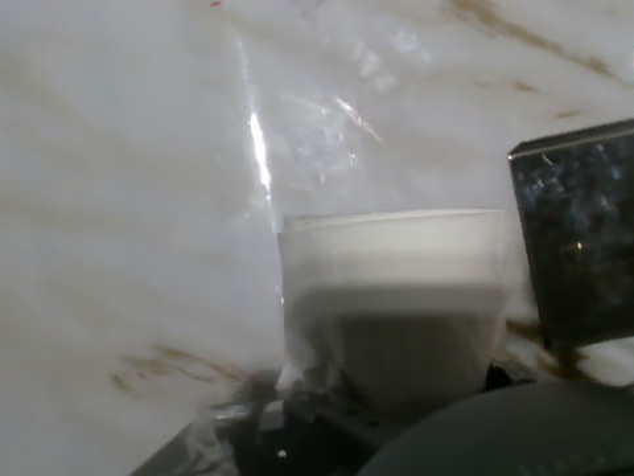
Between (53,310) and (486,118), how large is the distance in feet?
0.76

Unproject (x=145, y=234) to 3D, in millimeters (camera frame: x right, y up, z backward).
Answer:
(-83, 2, -290)

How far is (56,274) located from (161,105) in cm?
9.7

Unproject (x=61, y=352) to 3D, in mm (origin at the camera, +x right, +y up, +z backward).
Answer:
(-125, -56, -289)

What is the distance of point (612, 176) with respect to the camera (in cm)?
29.0

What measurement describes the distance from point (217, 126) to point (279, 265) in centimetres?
7.4

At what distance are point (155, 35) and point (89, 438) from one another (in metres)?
0.20

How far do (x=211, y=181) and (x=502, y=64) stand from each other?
5.98 inches

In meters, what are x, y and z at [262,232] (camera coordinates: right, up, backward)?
(-0.027, 0.003, -0.291)

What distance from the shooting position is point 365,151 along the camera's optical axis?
29.3 centimetres

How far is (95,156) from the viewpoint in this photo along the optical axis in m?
0.29

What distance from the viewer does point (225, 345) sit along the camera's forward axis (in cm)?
29.2

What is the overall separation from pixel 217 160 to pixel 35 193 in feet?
0.29

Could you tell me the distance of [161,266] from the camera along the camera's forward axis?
0.952 ft

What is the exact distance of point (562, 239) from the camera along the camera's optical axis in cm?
29.0

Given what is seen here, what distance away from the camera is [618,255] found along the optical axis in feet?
0.95

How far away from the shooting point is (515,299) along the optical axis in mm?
295

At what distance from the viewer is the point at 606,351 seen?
0.30 meters
